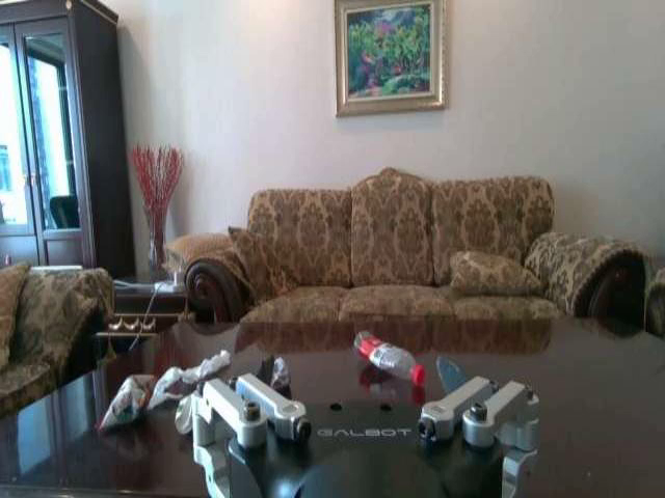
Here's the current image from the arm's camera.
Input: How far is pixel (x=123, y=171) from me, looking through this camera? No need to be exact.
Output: 2.8 meters
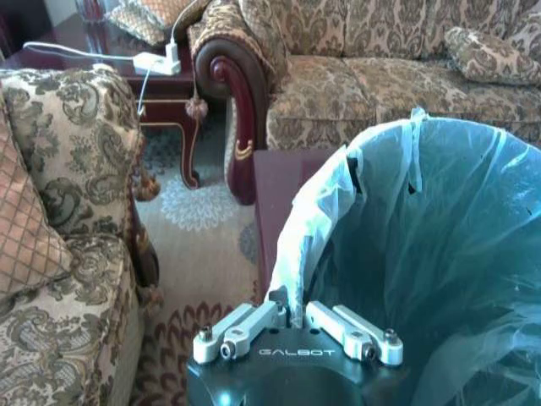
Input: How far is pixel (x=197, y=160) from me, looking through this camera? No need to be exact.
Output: 1.6 meters
